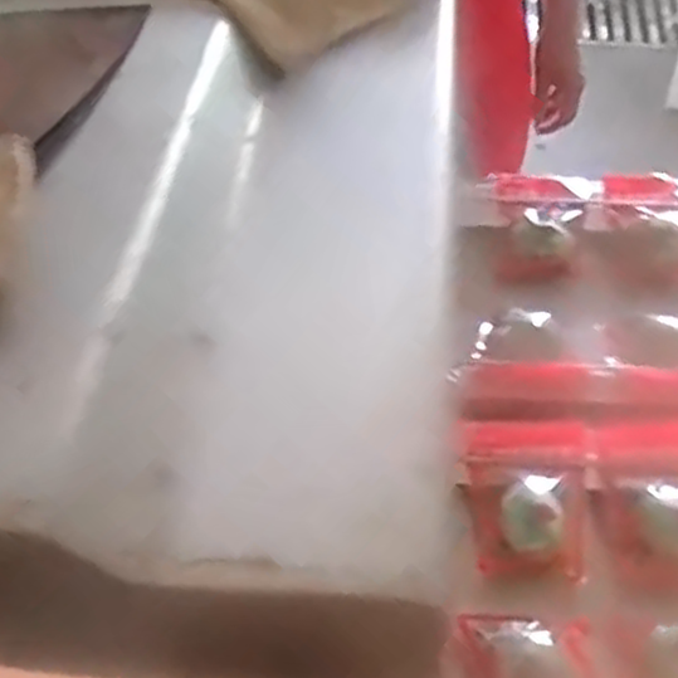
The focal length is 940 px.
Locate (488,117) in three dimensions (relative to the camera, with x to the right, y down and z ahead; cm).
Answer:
(18.2, -26.9, 112.2)

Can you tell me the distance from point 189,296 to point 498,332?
1.588ft

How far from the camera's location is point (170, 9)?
46.8 centimetres

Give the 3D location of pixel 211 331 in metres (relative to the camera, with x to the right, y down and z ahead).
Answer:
(-0.047, -0.003, 0.352)

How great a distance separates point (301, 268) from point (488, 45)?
79.2cm

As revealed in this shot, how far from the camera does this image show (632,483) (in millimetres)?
682

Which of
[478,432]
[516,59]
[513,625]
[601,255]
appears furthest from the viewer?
[516,59]

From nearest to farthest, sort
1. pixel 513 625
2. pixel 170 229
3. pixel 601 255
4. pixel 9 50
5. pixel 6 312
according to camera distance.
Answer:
pixel 6 312 → pixel 170 229 → pixel 9 50 → pixel 513 625 → pixel 601 255

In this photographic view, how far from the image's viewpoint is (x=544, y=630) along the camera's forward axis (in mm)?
607

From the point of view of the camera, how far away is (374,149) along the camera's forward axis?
1.430ft

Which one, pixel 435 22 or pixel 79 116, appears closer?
pixel 79 116

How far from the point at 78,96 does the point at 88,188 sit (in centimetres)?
6.0

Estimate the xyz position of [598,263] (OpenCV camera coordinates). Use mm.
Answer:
(239, -70, 853)

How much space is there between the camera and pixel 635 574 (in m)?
0.650

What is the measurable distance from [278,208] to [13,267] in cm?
11.2

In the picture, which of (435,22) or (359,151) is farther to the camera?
(435,22)

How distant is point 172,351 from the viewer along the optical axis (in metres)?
0.336

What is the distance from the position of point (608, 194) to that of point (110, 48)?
591mm

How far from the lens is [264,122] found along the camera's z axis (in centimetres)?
43.8

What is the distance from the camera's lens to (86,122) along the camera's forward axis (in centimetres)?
39.9

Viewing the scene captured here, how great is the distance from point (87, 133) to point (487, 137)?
0.809 meters

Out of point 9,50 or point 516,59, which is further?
point 516,59

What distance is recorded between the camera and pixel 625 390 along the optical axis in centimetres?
71.9
